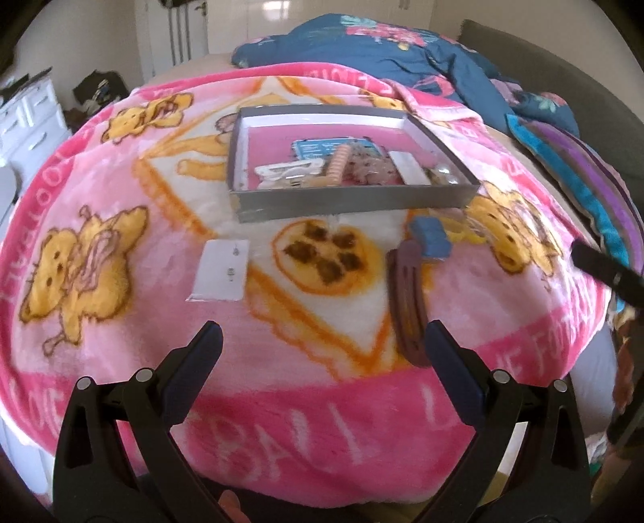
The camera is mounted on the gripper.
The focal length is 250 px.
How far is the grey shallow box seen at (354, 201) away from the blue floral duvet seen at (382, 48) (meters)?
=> ~0.539 m
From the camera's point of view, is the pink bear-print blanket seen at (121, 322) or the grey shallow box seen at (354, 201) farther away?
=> I think the grey shallow box.
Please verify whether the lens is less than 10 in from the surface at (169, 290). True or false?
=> true
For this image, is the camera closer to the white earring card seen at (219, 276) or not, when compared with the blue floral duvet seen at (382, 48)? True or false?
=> true
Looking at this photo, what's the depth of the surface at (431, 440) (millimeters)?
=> 131 mm, roughly.
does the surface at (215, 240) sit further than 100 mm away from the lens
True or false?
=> true
